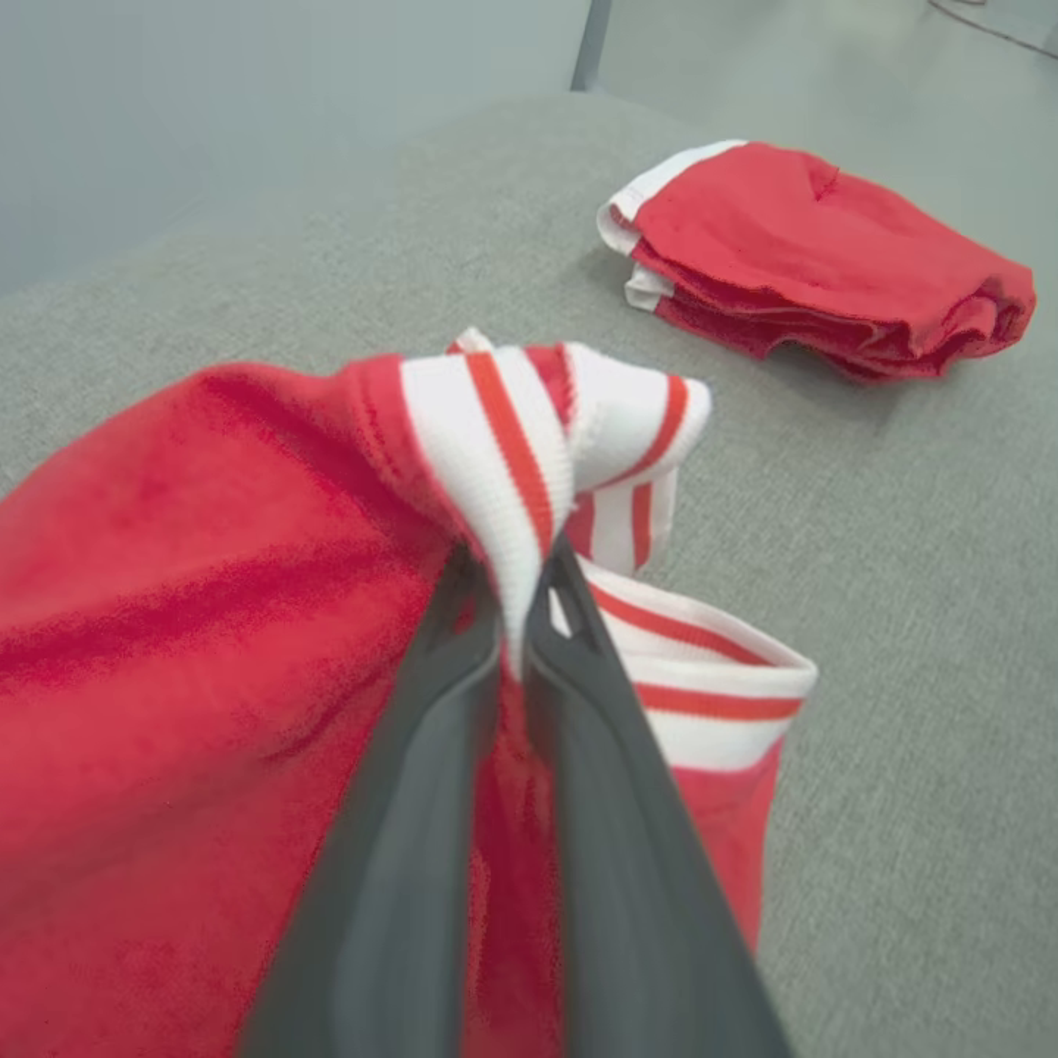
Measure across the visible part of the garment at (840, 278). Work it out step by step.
Real size ≈ 16.9 cm
Edges: (621, 191), (1007, 345)
Apparent size = √((1007 - 621)² + (345 - 191)²) = 416 px
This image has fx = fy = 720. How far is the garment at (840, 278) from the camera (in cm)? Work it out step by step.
Distance from the camera = focal length · real size / apparent size = 720 · 16.9 / 416 = 29.2 cm
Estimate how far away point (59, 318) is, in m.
0.243
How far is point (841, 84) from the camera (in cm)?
154.7
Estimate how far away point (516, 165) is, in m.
0.367
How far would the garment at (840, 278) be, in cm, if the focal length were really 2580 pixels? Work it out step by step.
Distance from the camera = focal length · real size / apparent size = 2580 · 16.9 / 416 = 104.8 cm
